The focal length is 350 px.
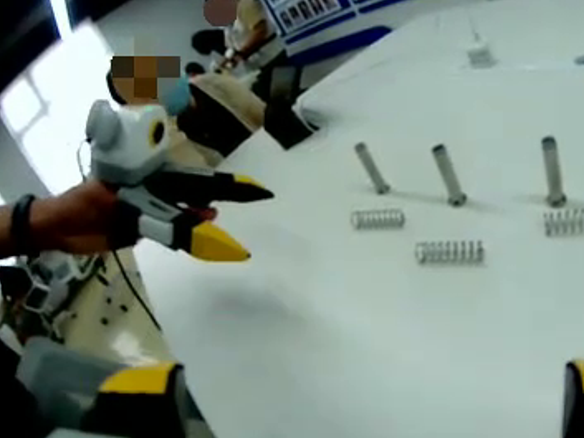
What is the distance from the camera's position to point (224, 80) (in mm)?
974

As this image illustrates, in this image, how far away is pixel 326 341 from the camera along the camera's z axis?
0.252m

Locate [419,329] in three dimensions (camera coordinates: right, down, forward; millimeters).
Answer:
(81, 75, 211)

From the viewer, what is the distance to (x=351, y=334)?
0.243 m

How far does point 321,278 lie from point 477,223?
0.468 ft

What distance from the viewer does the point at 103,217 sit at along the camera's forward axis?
29.4cm

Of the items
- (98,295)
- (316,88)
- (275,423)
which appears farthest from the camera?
(98,295)

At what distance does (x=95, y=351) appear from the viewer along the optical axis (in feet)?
7.518

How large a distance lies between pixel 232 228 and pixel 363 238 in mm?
235

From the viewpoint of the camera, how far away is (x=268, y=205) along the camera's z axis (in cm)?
48.1

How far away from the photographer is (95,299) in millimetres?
3080

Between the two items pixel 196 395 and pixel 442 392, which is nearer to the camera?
pixel 442 392

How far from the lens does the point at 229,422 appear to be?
24.3cm

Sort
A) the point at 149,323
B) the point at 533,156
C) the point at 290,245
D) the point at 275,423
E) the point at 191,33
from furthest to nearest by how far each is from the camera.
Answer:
the point at 191,33, the point at 149,323, the point at 290,245, the point at 533,156, the point at 275,423

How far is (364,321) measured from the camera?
9.63 inches

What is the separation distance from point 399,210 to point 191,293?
0.281 m

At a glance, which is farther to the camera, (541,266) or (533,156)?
(533,156)

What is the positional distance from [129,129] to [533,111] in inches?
16.02

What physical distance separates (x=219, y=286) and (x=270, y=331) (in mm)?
125

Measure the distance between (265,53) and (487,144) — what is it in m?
2.169

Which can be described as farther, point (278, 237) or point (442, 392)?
point (278, 237)

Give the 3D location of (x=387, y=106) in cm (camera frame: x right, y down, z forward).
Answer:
(14.7, -17.9, 51.3)

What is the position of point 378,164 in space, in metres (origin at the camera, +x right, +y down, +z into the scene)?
(0.101, -0.065, 0.399)
